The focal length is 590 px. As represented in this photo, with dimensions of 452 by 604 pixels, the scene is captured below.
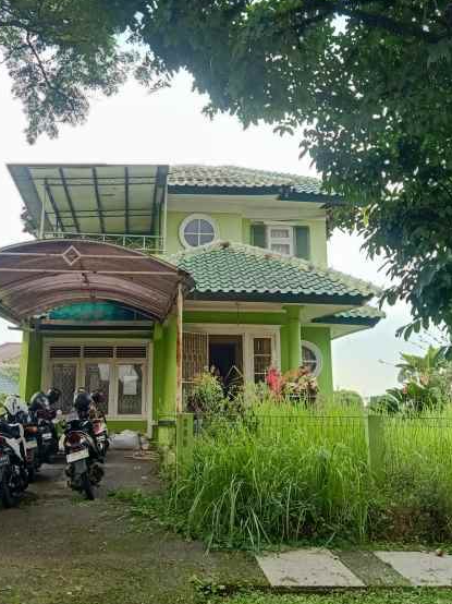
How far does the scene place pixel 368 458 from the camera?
647 centimetres

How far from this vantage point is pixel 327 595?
444 cm

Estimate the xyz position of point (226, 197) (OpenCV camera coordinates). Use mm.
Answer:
(-4, -2986, 16738)

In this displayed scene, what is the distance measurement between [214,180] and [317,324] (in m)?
5.08

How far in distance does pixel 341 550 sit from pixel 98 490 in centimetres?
353

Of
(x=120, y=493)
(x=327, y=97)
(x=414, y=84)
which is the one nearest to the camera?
(x=414, y=84)

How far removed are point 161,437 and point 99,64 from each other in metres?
6.37

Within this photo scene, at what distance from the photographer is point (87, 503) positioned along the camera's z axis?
7090 millimetres

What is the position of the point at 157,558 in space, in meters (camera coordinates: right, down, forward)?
(-0.57, 2.10, 5.00)

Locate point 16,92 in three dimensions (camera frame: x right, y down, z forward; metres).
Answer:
(-3.67, -3.68, 9.92)

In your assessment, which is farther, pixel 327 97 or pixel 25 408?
pixel 25 408

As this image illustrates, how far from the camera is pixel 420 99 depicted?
421 centimetres

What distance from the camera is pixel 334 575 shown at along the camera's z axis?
4.80 metres

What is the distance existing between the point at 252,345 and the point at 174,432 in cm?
565

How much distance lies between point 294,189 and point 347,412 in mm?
11319

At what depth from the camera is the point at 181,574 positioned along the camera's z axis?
4651mm

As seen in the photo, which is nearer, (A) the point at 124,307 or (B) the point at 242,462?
(B) the point at 242,462

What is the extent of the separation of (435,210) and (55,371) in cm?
1219

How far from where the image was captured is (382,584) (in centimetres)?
465

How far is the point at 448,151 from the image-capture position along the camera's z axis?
4583 millimetres

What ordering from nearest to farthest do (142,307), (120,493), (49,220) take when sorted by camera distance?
1. (120,493)
2. (142,307)
3. (49,220)

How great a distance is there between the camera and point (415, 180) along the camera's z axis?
4.68m

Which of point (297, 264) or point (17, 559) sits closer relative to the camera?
point (17, 559)
